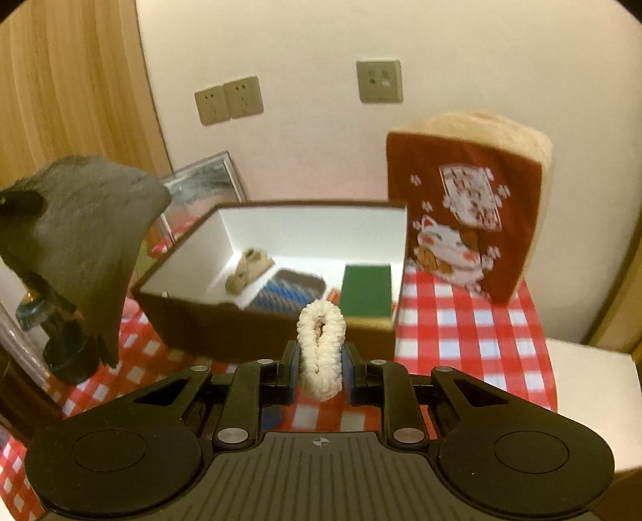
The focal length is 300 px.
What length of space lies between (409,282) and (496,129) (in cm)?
27.3

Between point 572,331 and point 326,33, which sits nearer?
point 326,33

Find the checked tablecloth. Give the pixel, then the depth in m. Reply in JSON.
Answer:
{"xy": [461, 332], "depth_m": 0.367}

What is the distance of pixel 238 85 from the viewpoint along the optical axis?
21.50 inches

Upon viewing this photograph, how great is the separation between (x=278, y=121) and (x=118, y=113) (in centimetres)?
38.7

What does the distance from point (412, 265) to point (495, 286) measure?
0.148 metres

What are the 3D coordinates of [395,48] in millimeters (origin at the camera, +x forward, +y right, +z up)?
(434, 143, 434)

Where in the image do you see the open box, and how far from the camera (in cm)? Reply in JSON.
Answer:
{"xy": [200, 320], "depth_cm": 32.8}

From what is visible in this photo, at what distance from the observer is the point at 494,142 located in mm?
288

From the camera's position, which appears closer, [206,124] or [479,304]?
[479,304]

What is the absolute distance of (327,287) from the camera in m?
0.476

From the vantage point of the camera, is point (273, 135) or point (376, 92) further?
point (273, 135)

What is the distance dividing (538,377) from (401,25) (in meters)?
0.621

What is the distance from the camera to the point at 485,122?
0.356 m

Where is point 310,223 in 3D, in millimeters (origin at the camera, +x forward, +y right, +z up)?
(494, -16, 88)

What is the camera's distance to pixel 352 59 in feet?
1.543

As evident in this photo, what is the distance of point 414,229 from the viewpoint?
441 mm

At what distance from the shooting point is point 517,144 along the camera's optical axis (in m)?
0.284

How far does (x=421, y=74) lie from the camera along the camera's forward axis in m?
0.454
